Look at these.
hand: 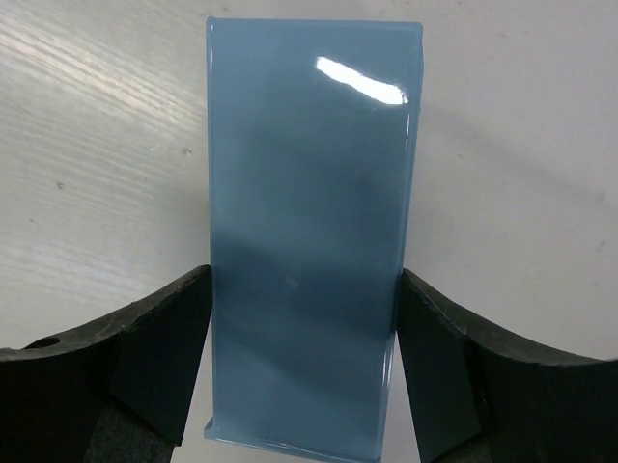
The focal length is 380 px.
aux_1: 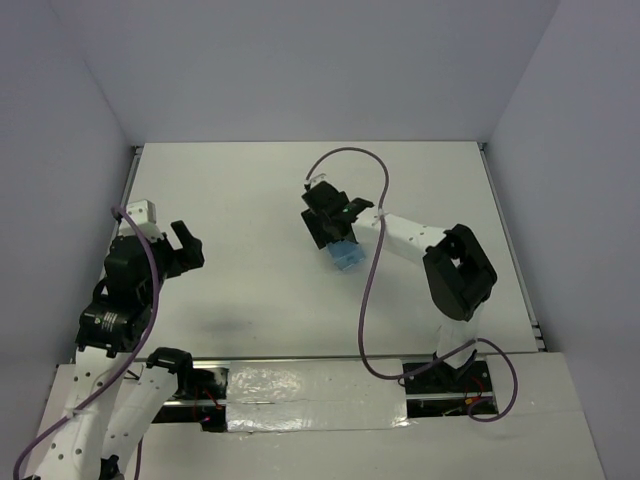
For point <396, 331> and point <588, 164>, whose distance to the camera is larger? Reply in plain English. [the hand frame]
Point <588, 164> is more distant.
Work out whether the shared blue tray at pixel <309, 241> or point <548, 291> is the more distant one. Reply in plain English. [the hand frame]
Point <548, 291>, by depth.
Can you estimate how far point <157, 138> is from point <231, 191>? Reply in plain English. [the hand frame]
Estimated: 3.2in.
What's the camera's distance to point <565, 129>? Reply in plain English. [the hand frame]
Roughly 9.6in from the viewpoint.
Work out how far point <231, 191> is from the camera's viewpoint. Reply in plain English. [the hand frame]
Point <231, 191> sits about 5.3in away.
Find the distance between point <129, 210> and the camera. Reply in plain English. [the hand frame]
Somewhere near 7.7in.
